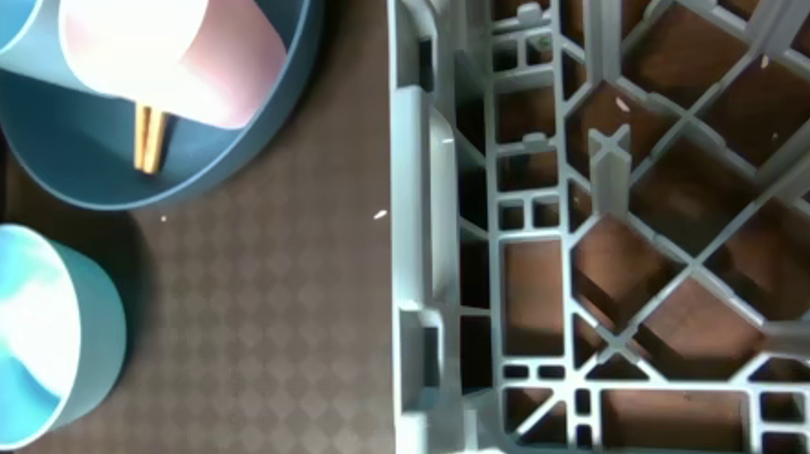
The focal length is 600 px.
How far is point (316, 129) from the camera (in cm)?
29.5
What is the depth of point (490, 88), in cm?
24.8
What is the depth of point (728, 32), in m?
0.219
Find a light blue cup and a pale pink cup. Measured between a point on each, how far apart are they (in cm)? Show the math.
Light blue cup: at (26, 372), depth ≈ 36.7 cm
Pale pink cup: at (173, 46), depth ≈ 22.5 cm
Difference across the image ≈ 19.3 cm
Depth difference = 36.7 − 22.5 = 14.2 cm
Distance = √(difference across the image² + depth difference²) = √(19.3² + 14.2²) = 24.0 cm
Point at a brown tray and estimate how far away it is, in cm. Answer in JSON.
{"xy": [246, 407], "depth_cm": 30.6}
